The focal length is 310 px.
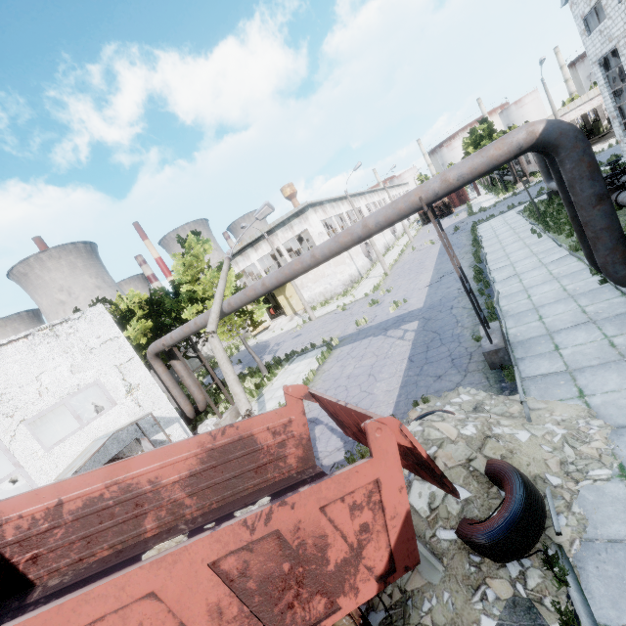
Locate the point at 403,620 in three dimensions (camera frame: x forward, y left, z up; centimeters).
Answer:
(446, -129, -438)

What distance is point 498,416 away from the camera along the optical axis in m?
7.00

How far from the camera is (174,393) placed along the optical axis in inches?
616

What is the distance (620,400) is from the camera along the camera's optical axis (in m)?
5.86

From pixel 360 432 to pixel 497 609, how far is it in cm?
279

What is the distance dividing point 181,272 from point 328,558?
55.1 feet

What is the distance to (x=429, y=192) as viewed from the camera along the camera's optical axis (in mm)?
7738

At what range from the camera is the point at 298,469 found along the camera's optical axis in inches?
252

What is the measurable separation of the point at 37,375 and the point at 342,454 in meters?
11.3

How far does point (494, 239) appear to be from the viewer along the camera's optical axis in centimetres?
2170

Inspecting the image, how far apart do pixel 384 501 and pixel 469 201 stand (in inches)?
2325

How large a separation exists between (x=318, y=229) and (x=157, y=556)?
104 feet

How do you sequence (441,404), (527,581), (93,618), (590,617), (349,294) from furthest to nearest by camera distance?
(349,294), (441,404), (527,581), (590,617), (93,618)

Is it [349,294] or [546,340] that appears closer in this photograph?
[546,340]

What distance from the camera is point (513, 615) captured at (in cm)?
392

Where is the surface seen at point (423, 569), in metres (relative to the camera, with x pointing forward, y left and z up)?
(4.73, -1.66, -3.88)

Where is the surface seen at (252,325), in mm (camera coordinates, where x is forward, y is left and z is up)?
(19141, 3679, -748)

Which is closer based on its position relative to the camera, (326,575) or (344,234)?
(326,575)

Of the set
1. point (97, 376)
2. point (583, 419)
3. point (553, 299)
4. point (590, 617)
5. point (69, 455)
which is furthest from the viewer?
point (97, 376)

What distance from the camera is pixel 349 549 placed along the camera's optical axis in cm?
344

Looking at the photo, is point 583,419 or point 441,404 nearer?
point 583,419

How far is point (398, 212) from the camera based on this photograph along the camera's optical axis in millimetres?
8203

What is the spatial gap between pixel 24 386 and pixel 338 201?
35.8 m
